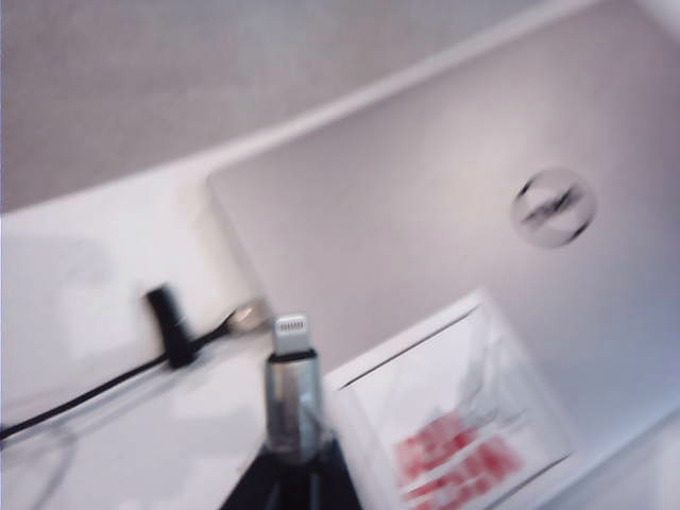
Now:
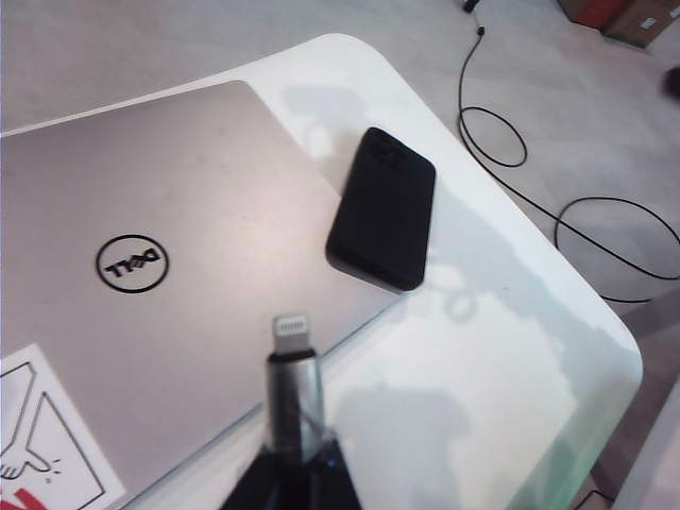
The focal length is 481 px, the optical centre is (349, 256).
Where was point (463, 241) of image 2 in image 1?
out of view
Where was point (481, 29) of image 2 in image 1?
out of view
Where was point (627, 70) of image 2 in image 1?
out of view
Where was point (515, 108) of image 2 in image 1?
out of view
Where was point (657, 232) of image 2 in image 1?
out of view
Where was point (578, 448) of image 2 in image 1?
out of view
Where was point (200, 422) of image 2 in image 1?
[661, 390]
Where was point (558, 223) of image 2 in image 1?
out of view
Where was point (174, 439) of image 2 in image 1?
[637, 405]
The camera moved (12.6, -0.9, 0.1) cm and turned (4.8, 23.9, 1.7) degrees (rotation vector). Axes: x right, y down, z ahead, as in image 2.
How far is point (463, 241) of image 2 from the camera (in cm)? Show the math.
In image 1: out of view, so can't triangulate
Estimated depth ~ 44.4 cm
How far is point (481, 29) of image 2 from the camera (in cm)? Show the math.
In image 1: out of view, so can't triangulate
Estimated depth ~ 218.5 cm
